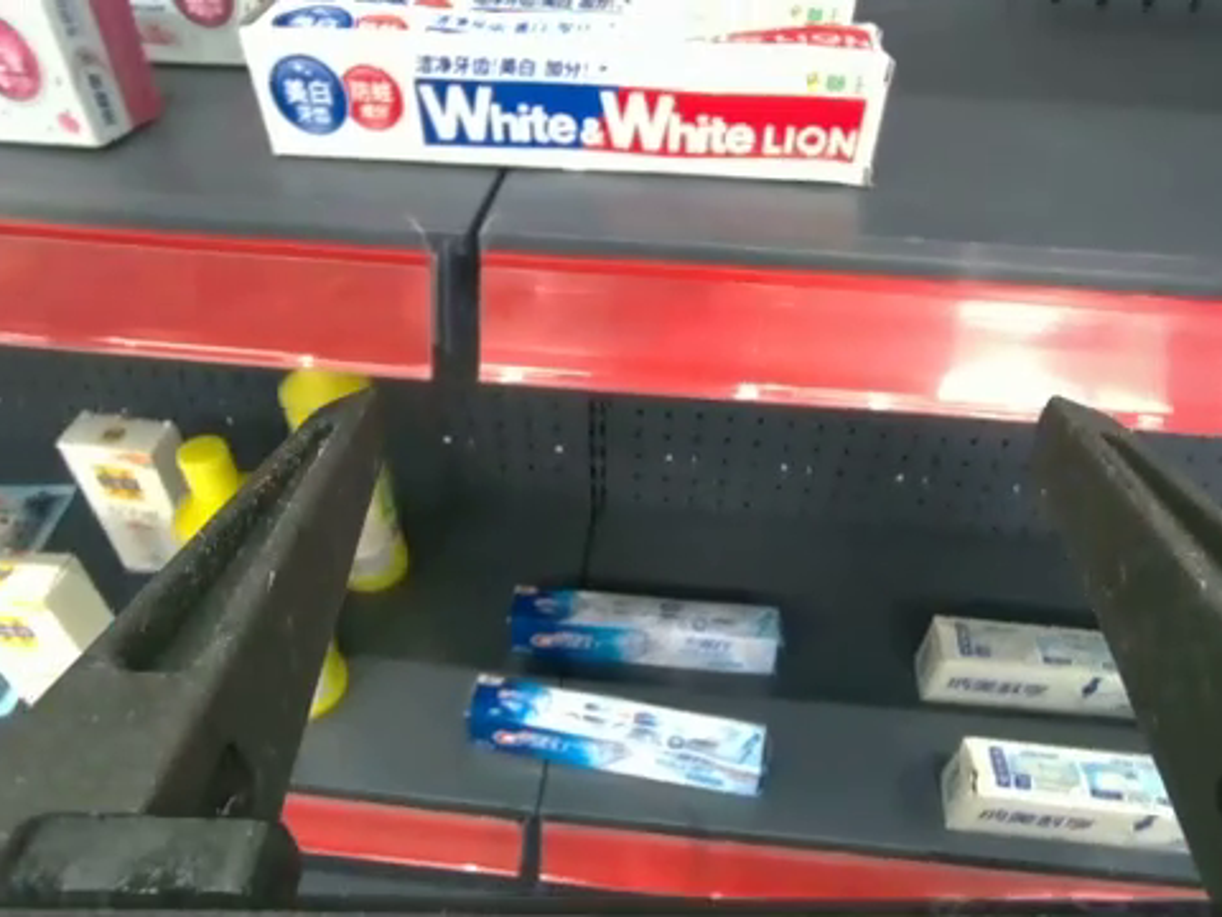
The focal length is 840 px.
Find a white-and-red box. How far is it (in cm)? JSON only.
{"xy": [510, 90], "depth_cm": 27.8}
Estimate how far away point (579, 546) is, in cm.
70.8
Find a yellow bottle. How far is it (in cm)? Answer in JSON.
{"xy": [204, 459], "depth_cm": 45.5}
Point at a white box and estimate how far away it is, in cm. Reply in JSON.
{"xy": [991, 663], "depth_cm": 57.9}
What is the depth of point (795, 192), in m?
0.283
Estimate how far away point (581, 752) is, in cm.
56.3
